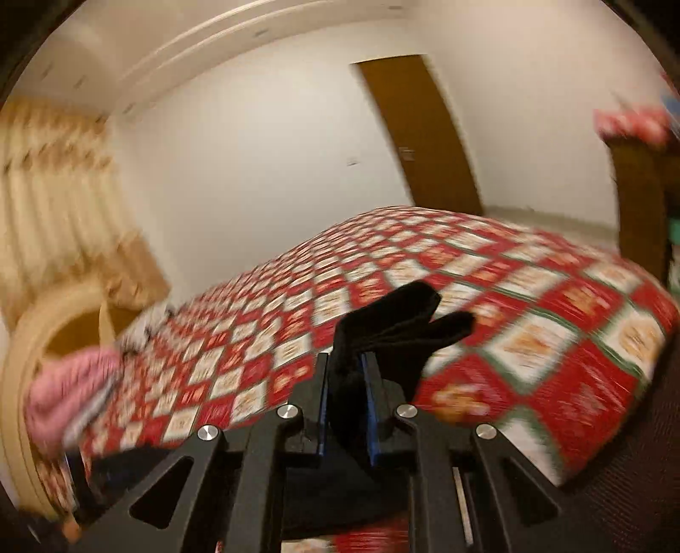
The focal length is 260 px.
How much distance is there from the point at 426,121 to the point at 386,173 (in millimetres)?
802

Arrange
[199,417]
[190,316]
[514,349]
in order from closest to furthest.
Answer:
[514,349] < [199,417] < [190,316]

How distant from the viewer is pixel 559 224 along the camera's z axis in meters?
1.609

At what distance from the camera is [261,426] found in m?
0.072

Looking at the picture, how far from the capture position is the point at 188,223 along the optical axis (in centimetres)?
224.8

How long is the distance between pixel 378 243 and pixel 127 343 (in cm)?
130.2

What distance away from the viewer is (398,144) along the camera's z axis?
2335 mm

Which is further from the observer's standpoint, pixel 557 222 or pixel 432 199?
pixel 432 199

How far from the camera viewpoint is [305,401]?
9.2 centimetres

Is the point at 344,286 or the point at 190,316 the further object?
the point at 190,316

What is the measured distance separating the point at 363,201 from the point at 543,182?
177.2 cm

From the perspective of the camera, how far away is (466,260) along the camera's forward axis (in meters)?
0.507

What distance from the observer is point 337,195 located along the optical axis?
2432 millimetres

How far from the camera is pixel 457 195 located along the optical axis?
2.607m

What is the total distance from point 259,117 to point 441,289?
253.0 centimetres

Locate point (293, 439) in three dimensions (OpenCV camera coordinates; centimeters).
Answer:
(-1.6, 4.7, 7.3)

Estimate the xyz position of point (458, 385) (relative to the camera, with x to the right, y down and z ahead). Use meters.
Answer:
(0.115, 0.092, 0.229)

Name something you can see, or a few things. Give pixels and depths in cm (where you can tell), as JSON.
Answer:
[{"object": "bed", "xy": [553, 298], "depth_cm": 24.0}, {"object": "pants", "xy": [400, 323]}]
